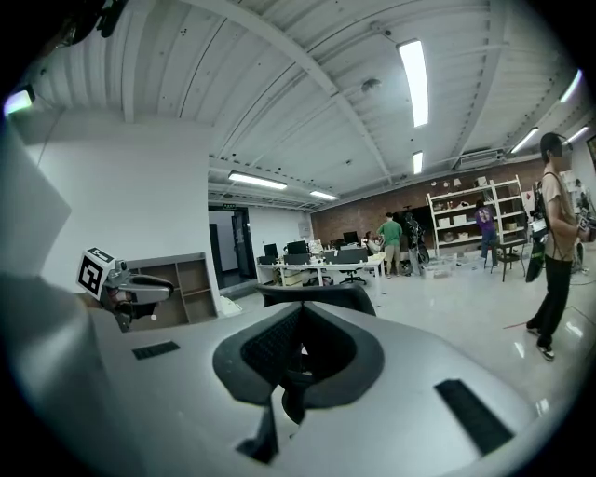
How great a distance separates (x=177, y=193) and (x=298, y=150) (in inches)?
83.47

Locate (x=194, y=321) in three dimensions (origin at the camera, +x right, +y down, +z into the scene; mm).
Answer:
(-979, 801, 999)

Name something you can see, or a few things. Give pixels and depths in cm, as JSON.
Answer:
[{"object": "chair", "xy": [320, 297], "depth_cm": 31.9}]

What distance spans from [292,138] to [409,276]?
403.3cm

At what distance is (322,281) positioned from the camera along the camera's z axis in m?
2.953

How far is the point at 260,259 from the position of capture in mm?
4559

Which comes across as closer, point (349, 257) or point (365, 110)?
point (365, 110)

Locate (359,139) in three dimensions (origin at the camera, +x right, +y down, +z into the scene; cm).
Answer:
(111.1, -178.2, 218.9)

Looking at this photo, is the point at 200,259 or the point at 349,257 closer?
the point at 200,259

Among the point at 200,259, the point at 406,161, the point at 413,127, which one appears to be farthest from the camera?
the point at 406,161

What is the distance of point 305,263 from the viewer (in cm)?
313.1

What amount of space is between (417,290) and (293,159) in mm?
3659

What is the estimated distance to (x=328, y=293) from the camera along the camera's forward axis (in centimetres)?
31.1

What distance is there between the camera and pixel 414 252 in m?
2.883

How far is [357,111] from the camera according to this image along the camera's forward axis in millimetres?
1528

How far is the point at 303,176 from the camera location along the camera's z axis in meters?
3.551

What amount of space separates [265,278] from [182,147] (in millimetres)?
4362

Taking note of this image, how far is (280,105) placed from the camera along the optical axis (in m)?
1.368
